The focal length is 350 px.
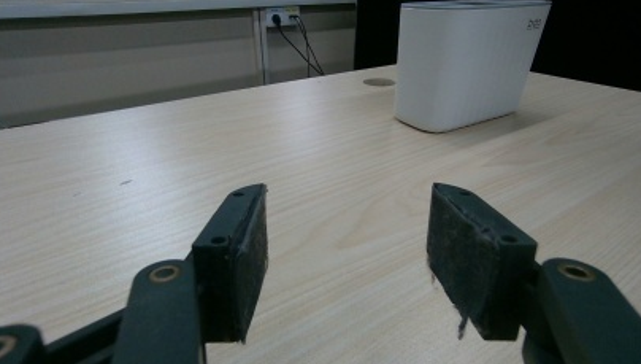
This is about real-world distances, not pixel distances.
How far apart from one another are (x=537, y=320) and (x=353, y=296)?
0.350 ft

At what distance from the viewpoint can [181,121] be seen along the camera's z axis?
1.226 feet

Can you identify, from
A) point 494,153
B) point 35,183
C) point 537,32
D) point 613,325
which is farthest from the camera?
point 537,32

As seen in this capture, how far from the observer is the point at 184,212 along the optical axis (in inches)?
8.94

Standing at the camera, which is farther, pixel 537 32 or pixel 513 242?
pixel 537 32

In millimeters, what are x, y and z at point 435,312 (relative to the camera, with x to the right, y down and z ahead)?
(53, 60, 158)

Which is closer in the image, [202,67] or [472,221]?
[472,221]

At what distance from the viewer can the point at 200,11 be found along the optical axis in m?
1.37

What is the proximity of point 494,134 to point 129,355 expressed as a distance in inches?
14.21

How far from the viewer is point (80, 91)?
126.9 centimetres

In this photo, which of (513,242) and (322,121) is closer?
(513,242)

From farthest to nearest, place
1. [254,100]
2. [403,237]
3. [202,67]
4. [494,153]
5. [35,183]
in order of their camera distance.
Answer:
[202,67], [254,100], [494,153], [35,183], [403,237]

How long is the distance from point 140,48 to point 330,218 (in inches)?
54.96

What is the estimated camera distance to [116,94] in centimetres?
133.6

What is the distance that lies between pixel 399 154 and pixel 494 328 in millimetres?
234

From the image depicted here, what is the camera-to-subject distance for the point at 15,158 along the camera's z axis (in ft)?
0.97

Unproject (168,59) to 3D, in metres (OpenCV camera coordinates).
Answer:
(-0.607, -0.489, 1.380)

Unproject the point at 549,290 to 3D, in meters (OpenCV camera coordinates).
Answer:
(0.042, 0.020, 0.063)

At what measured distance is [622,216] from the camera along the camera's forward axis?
22.2 cm

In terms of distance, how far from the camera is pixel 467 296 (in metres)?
0.08

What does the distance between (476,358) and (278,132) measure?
26.1 cm

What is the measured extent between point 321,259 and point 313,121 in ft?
0.71

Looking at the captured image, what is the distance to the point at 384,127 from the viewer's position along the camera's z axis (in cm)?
35.5
